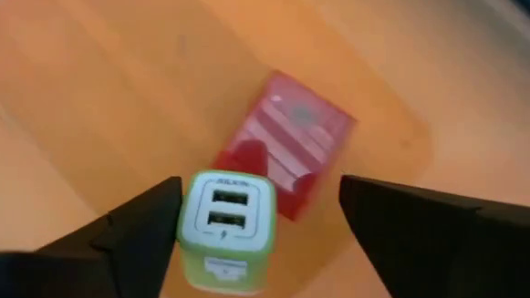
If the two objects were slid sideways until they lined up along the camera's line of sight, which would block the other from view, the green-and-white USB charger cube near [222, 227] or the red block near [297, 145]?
The green-and-white USB charger cube
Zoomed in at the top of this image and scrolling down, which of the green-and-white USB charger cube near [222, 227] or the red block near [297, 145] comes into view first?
The red block
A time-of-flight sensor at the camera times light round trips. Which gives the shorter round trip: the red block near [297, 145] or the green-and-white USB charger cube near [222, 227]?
The green-and-white USB charger cube
